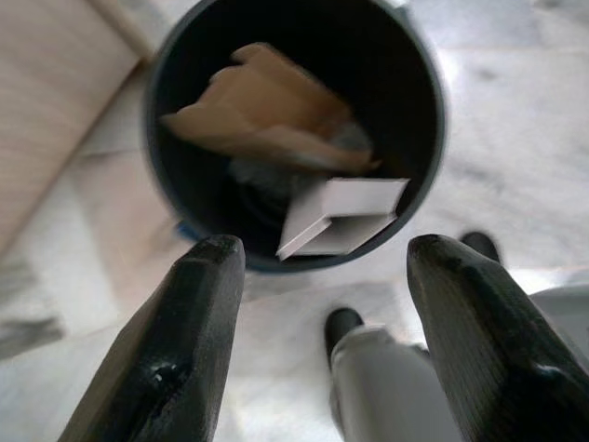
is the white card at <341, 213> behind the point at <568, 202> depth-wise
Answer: no
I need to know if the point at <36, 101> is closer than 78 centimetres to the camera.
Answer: yes
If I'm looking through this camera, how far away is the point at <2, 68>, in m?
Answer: 0.403 metres
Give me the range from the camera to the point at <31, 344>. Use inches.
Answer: 25.7 inches
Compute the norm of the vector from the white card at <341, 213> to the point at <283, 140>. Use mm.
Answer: 102 millimetres
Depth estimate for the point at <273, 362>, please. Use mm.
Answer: 626 millimetres
